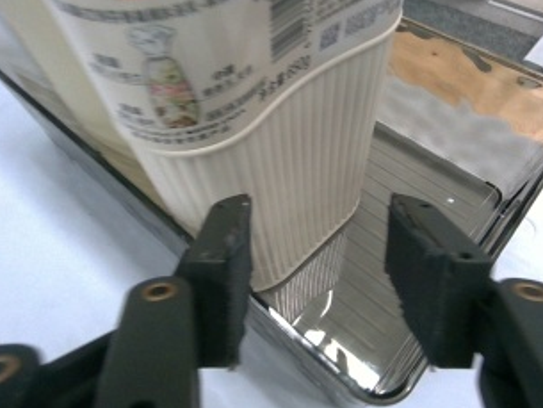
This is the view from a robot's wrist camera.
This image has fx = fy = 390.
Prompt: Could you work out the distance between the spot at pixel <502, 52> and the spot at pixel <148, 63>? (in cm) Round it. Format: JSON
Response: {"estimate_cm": 142}

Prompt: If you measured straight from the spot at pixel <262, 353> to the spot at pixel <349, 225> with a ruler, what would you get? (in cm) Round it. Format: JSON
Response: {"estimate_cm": 8}

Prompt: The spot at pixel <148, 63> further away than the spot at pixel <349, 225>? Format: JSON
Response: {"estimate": false}

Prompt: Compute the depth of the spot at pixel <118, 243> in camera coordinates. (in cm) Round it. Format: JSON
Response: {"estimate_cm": 22}

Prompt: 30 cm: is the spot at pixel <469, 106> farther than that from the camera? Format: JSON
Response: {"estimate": false}

